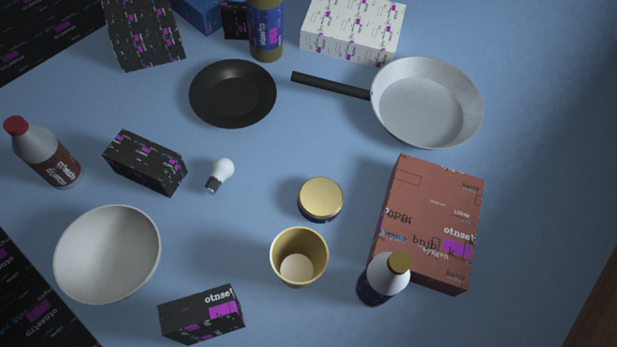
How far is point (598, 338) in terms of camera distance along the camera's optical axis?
0.62m

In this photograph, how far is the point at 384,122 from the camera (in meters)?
0.87

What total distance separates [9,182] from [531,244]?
3.220 ft

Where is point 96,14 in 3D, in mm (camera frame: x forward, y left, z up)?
(2084, 1071, 803)

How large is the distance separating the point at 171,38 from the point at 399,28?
0.50m

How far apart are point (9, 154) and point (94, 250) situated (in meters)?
0.28

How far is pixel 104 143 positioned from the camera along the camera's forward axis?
0.81 meters

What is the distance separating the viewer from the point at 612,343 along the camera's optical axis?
585 mm

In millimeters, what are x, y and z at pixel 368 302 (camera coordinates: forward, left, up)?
(677, -98, -212)

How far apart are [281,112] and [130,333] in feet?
1.63

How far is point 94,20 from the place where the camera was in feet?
6.78

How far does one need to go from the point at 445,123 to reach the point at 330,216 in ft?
1.13

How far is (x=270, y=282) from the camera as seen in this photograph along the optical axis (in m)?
0.71

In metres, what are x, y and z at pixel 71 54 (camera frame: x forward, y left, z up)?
(0.907, 0.522, 0.263)

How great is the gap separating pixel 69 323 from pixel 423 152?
1342 mm

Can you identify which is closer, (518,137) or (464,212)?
(464,212)

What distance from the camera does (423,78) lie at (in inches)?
36.84

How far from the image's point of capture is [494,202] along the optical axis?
81.1cm

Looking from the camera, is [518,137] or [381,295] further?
[518,137]

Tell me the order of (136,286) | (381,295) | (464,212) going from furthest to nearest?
(464,212) → (136,286) → (381,295)

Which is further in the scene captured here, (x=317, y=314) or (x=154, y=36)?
(x=154, y=36)

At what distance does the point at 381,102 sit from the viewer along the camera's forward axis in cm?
89.7

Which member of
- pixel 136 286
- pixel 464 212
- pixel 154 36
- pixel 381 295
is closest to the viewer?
pixel 381 295
